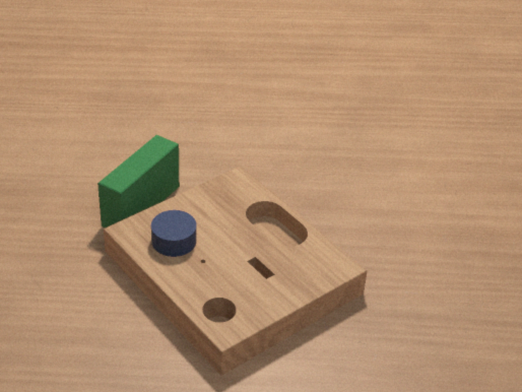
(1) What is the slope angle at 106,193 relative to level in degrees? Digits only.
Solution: 89
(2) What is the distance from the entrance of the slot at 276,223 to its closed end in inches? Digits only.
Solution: 0.7
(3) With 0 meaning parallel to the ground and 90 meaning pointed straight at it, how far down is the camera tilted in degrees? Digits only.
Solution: 40
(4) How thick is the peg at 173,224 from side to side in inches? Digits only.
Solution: 1.4
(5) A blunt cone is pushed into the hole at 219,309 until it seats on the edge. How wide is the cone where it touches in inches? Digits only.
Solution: 1.0
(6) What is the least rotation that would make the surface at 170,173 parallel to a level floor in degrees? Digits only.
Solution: 90
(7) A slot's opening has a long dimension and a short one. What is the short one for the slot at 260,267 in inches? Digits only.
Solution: 0.3
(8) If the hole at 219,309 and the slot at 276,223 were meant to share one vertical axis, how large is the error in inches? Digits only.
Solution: 4.2
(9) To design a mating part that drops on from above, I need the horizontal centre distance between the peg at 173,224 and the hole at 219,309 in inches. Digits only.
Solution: 3.2
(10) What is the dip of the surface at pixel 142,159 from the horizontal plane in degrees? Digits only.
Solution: 0
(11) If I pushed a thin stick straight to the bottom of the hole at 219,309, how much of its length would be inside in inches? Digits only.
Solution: 0.8
